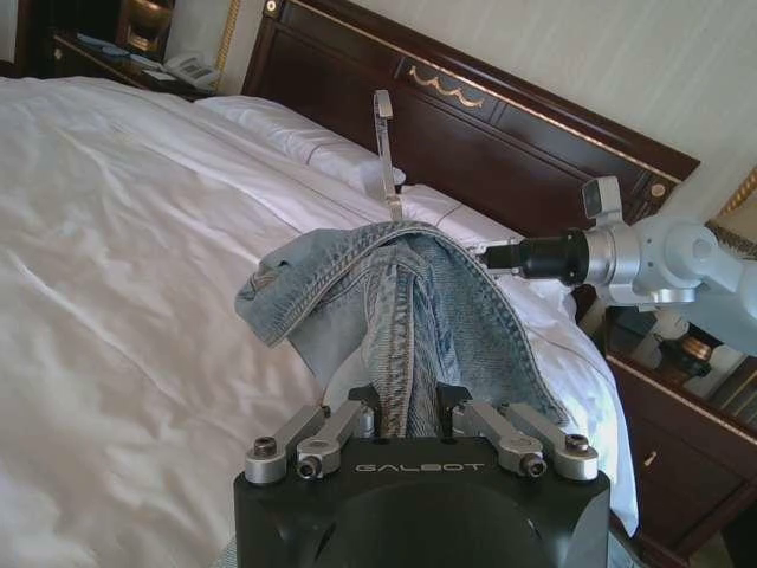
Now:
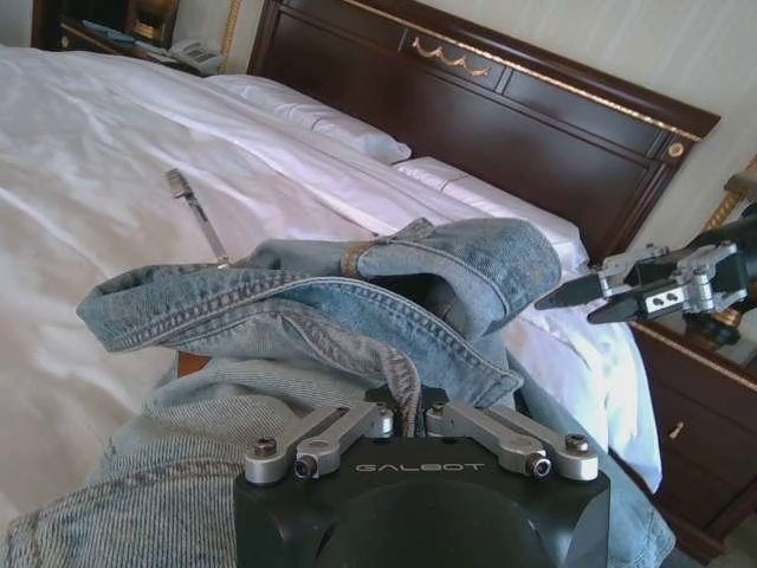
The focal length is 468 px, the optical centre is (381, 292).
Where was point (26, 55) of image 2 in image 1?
[31, 91]
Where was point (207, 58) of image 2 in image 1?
[203, 74]
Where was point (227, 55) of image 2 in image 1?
[222, 68]
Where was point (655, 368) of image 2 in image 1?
[633, 402]
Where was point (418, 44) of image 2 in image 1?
[414, 72]
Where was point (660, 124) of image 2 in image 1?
[645, 166]
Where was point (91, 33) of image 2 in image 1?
[86, 48]
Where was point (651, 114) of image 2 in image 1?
[636, 155]
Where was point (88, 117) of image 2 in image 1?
[103, 171]
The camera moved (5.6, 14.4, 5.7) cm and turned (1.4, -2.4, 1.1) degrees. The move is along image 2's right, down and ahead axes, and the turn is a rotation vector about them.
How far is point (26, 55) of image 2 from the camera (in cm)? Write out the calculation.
In image 1: (31, 91)
Lens distortion: small
Corrected for the turn = (31, 91) rotated by (-1.4, 2.4, -1.1) degrees = (60, 116)
Disparity in y = 116 - 55 = 61 px
Pixels from centre = 116 - 292 = -176 px
Depth = (focal length * move down - pixels from centre * move ahead) / disparity = (468 * 14.4 - (-176) * 5.7) / 61 = (6739.2 - (-1003.2)) / 61 = 7742.4 / 61 = 126.9 cm
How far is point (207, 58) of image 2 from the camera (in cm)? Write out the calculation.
In image 1: (203, 74)
Lens distortion: small
Corrected for the turn = (203, 74) rotated by (-1.4, 2.4, -1.1) degrees = (223, 94)
Disparity in y = 94 - 58 = 36 px
Pixels from centre = 94 - 292 = -198 px
Depth = (focal length * move down - pixels from centre * move ahead) / disparity = (468 * 14.4 - (-198) * 5.7) / 36 = (6739.2 - (-1128.6)) / 36 = 7867.8 / 36 = 218.6 cm
